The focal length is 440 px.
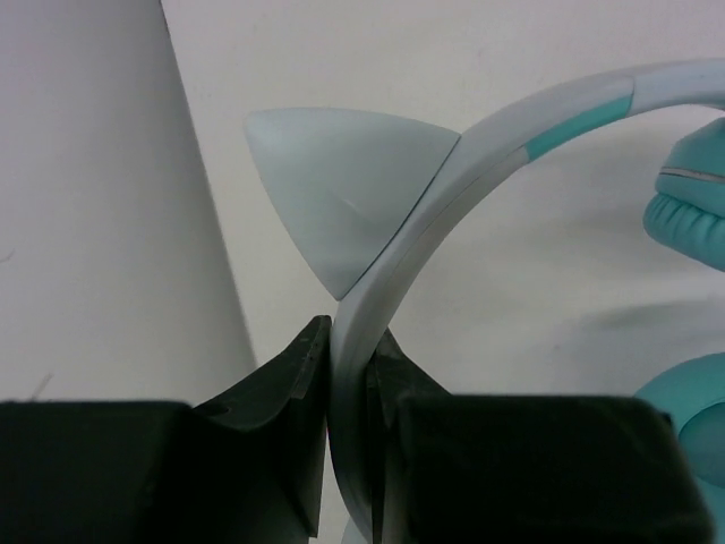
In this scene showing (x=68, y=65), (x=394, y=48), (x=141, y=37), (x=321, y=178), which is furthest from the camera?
(x=141, y=37)

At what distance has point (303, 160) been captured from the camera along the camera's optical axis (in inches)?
4.06

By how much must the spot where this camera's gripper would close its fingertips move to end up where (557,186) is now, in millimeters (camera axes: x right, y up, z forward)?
(123, 72, 119)

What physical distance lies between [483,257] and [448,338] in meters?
0.066

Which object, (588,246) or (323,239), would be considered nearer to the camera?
(323,239)

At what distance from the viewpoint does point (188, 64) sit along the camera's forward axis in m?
0.412

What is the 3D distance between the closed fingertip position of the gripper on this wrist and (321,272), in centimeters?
4.2

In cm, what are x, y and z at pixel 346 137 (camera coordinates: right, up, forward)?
(-0.5, 3.2, 10.3)

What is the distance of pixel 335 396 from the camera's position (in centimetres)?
10.8

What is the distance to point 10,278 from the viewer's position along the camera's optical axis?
38.1 cm

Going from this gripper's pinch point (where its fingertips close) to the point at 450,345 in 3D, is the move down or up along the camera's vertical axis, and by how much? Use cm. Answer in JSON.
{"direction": "down", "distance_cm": 3.3}

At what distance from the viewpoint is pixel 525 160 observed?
3.63 inches

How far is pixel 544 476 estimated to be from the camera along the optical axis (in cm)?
3.0

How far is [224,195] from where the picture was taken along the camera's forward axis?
1.375ft

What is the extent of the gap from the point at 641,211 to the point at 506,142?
20.2cm

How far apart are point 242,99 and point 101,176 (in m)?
0.190

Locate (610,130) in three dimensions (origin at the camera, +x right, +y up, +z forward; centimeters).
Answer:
(13.9, 8.3, 24.9)

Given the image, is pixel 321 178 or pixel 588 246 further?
pixel 588 246

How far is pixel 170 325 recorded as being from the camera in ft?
1.624

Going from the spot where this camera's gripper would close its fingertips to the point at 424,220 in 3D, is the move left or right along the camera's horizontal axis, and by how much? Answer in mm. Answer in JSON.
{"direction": "right", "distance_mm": 19}

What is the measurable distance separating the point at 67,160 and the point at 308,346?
44.4 cm

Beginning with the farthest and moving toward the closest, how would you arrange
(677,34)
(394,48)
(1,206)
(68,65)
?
(68,65) → (1,206) → (394,48) → (677,34)

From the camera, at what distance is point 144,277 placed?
47.9 centimetres

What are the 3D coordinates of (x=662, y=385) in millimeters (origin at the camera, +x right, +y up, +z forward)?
(106, -38, 156)

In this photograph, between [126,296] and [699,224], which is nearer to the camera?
[699,224]

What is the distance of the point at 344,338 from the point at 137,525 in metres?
0.074

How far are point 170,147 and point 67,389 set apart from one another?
0.950 ft
